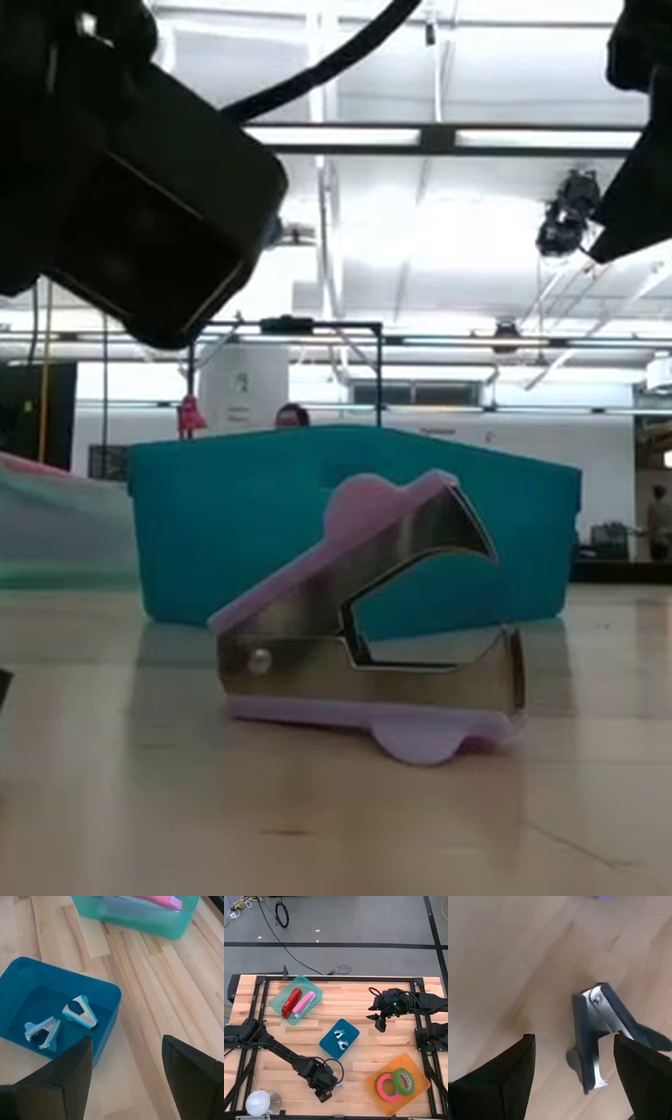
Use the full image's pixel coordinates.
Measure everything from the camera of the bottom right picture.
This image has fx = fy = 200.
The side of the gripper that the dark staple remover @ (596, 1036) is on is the right.
